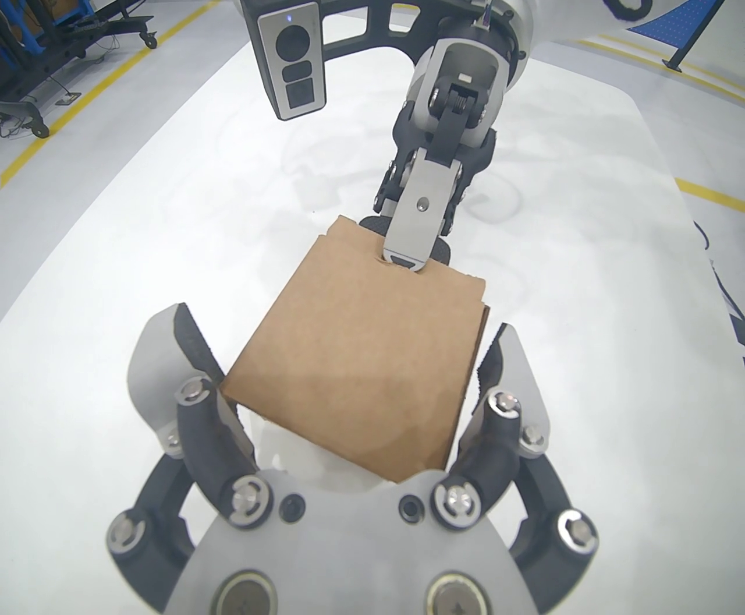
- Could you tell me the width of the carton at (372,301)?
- 82 mm
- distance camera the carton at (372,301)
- 116 mm
